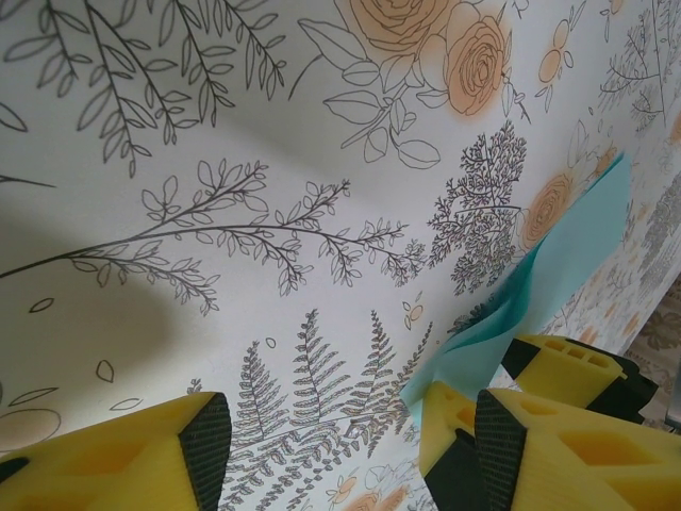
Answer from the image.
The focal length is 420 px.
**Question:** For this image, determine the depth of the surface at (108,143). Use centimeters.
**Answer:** It's 7.1 centimeters away.

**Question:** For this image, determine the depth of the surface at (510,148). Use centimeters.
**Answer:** It's 15.4 centimeters away.

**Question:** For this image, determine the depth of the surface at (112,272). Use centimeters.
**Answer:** It's 8.1 centimeters away.

